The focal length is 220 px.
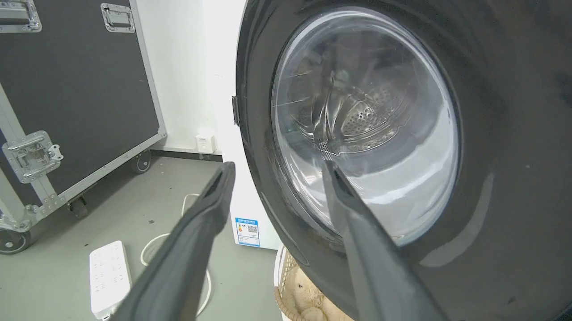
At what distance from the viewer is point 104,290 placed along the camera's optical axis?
551 mm

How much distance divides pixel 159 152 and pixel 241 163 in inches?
38.18

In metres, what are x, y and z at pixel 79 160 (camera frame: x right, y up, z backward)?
(-0.743, -0.016, -0.758)

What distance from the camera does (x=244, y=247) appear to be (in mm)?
703

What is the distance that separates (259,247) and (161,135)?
85.7 centimetres

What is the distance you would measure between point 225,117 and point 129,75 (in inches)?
29.18

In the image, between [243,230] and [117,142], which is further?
[117,142]

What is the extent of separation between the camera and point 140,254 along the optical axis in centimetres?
68.9

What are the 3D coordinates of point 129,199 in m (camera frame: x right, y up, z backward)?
(-0.689, -0.193, -0.947)

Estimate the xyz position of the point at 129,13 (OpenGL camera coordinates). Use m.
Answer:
(-0.648, 0.597, -0.870)

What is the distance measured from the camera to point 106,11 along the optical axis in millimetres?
773

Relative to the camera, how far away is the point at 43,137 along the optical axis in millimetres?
624

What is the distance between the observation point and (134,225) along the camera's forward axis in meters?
0.80

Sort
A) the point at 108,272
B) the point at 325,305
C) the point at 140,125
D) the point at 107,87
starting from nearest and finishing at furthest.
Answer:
1. the point at 325,305
2. the point at 108,272
3. the point at 107,87
4. the point at 140,125

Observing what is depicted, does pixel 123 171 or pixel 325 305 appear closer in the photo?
pixel 325 305

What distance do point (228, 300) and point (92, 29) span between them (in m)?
1.01

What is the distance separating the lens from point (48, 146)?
642 millimetres

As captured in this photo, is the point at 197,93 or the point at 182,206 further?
the point at 197,93

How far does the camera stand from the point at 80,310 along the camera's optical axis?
53.2 centimetres

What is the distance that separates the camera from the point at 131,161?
1.09m

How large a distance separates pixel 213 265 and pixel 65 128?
26.45 inches

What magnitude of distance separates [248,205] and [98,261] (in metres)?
0.50

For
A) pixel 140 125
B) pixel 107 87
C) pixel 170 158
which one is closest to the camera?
pixel 107 87
